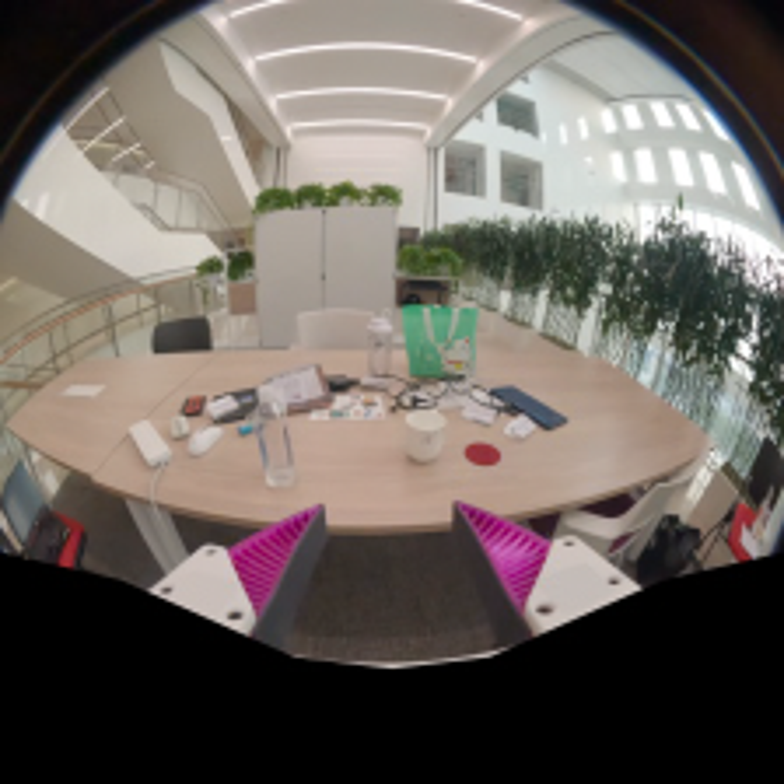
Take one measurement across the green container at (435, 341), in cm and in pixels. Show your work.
Real size ≈ 23.6 cm
Edge pixels: (407, 341), (474, 341)
Apparent size = 474 − 407 = 67 px
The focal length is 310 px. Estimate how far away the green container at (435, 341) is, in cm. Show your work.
Depth = focal length × real size / apparent size = 310 × 23.6 / 67 = 109.2 cm
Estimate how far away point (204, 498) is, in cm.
49.5
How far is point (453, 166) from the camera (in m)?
6.075
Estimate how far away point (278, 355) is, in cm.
131.1
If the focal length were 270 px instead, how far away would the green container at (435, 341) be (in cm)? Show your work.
Depth = focal length × real size / apparent size = 270 × 23.6 / 67 = 95.1 cm
